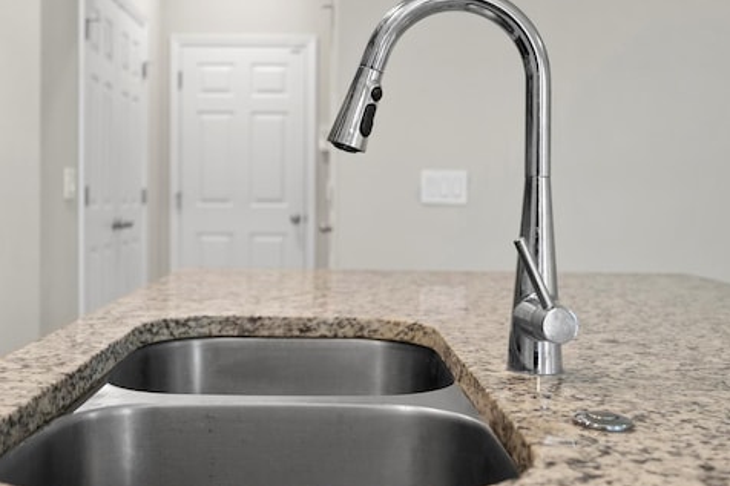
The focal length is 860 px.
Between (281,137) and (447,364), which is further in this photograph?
(281,137)

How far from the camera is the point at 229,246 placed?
5457 millimetres

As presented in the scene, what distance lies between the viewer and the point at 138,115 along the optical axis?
4.91 m

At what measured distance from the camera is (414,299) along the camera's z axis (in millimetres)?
1599

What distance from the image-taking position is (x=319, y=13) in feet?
17.8

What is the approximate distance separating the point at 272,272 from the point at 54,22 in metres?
1.88

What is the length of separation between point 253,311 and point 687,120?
2348 mm

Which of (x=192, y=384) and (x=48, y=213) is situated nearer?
(x=192, y=384)

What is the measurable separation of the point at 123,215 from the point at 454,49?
7.25 ft

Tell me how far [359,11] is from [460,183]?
0.74 meters

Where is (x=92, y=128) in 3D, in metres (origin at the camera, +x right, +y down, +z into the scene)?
(-1.25, -0.53, 3.91)

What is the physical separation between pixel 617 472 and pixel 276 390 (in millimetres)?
812

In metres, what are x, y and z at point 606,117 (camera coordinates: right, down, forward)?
(0.89, -0.46, 3.20)

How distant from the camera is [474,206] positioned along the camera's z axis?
10.6ft

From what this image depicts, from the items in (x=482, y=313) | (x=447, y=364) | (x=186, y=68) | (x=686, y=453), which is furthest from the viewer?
(x=186, y=68)

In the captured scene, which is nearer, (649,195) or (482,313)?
(482,313)

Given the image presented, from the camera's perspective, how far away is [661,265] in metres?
3.24

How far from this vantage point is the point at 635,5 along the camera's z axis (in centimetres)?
318

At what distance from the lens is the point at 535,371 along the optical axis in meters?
0.93

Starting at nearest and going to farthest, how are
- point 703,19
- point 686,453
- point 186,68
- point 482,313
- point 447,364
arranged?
point 686,453, point 447,364, point 482,313, point 703,19, point 186,68

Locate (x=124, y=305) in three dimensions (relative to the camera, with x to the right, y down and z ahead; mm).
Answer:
(-402, 105, 1435)

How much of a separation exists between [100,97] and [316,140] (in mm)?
1676

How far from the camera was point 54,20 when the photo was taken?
3343 mm
